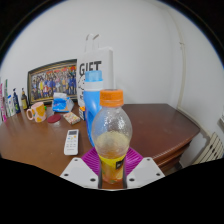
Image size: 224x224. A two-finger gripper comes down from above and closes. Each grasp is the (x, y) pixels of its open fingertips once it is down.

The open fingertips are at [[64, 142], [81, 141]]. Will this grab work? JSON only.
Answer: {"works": true}

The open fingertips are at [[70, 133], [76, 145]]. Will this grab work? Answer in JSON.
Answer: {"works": false, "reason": "too_narrow"}

